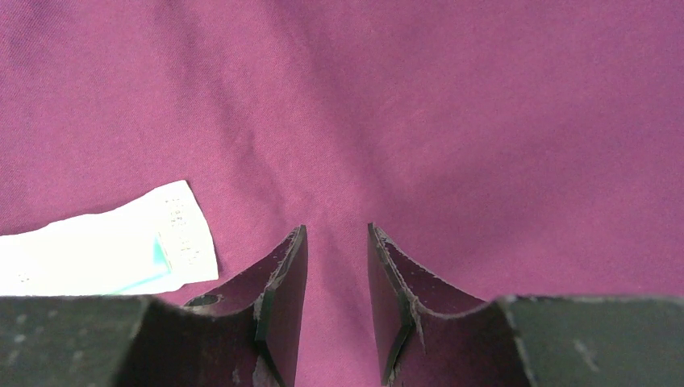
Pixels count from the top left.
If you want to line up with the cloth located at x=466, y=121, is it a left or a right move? From what I can see, right.
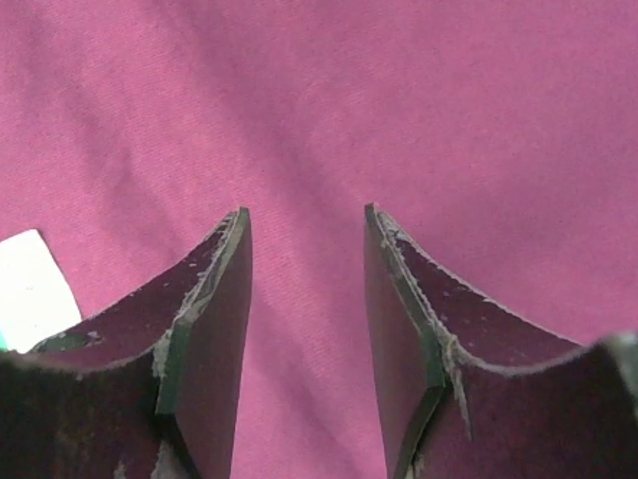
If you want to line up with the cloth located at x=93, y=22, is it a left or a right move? From what I can see, left.
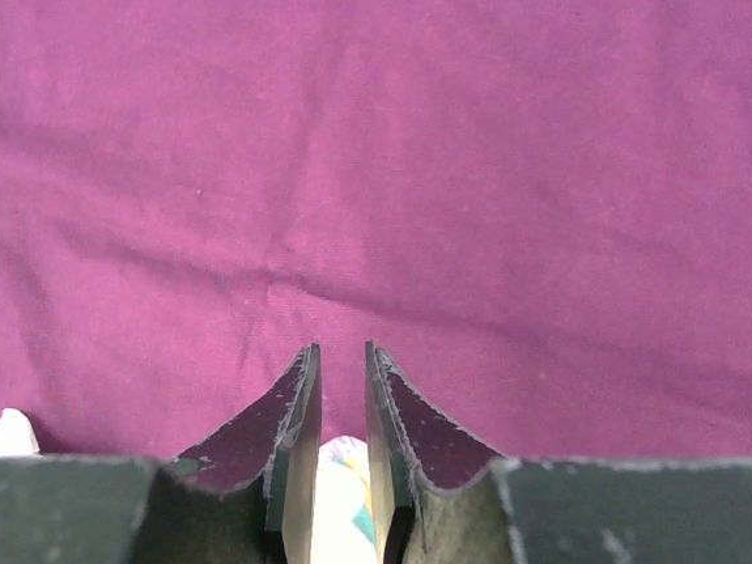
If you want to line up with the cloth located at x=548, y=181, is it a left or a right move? From what I can see, right.
